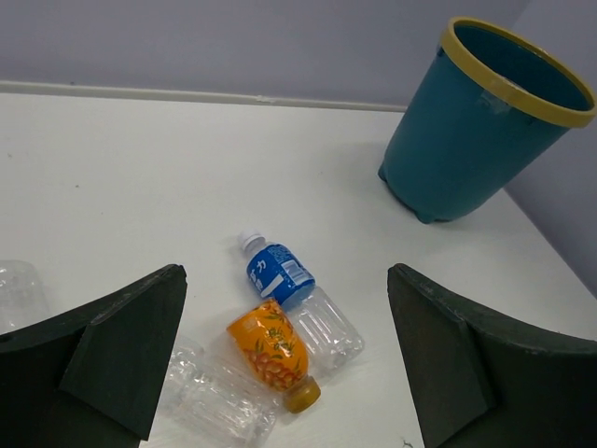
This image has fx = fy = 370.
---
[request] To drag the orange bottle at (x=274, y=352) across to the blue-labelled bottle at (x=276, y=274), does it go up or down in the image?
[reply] up
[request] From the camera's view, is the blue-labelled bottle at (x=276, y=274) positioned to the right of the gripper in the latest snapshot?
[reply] no
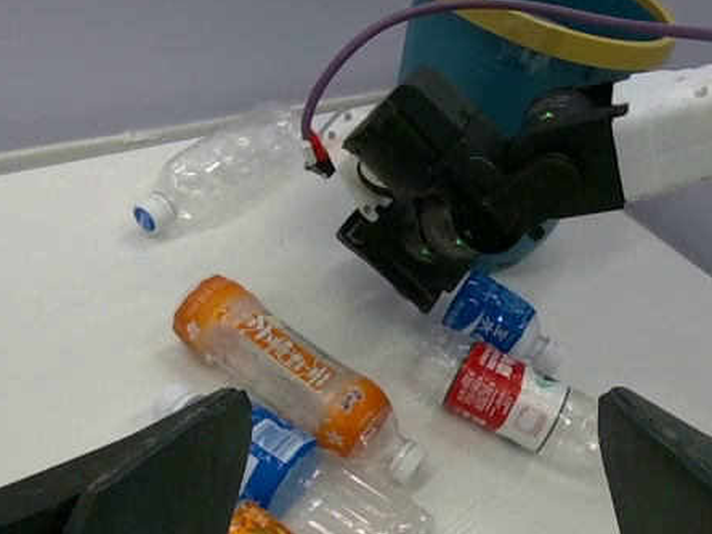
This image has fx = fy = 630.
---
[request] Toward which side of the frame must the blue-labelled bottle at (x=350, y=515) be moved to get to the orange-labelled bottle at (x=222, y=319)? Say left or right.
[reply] left
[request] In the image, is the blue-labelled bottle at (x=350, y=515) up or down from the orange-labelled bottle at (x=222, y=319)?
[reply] down
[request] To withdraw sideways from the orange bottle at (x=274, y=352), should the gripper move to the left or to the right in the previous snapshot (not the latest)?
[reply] right
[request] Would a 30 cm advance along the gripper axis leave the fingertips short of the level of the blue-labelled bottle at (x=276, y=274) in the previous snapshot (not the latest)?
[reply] no
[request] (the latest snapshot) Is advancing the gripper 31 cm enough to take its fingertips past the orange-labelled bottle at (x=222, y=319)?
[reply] yes
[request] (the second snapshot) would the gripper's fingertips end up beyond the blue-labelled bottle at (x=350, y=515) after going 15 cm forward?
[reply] yes
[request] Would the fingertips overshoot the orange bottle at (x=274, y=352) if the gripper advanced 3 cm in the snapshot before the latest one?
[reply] no
